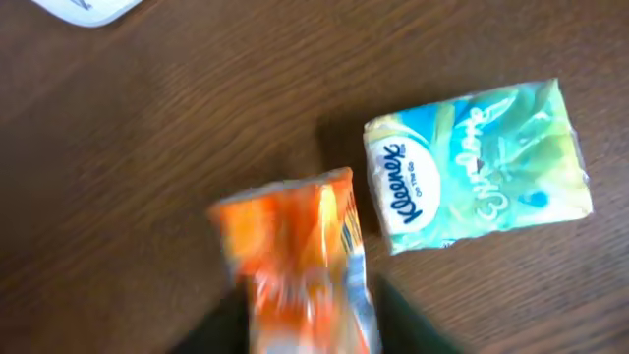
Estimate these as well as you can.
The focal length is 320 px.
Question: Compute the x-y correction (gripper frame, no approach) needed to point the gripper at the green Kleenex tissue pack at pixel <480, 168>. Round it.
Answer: 6 cm right, 2 cm up.

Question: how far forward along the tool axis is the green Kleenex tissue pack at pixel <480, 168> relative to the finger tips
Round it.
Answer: Approximately 4 cm.

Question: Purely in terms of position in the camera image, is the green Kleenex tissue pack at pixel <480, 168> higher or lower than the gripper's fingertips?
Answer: Higher.

